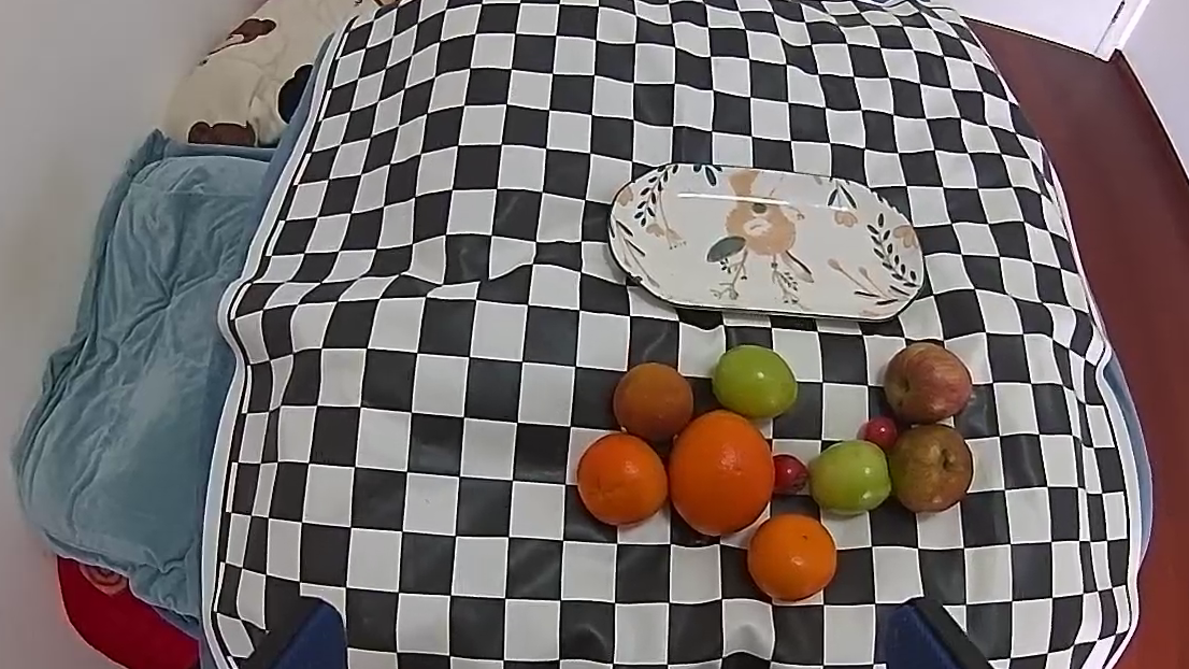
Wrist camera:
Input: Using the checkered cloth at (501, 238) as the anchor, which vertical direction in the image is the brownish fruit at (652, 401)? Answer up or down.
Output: Down.
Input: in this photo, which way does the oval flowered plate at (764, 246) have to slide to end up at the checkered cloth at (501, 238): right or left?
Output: Left.
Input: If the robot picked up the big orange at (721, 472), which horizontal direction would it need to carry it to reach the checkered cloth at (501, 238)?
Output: Left.
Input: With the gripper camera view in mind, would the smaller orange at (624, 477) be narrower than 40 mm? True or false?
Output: False.
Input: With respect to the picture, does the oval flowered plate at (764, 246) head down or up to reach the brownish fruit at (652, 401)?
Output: Down.
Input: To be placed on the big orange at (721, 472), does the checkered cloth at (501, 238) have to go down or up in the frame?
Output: Down.
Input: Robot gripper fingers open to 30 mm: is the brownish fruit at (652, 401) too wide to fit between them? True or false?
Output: True.
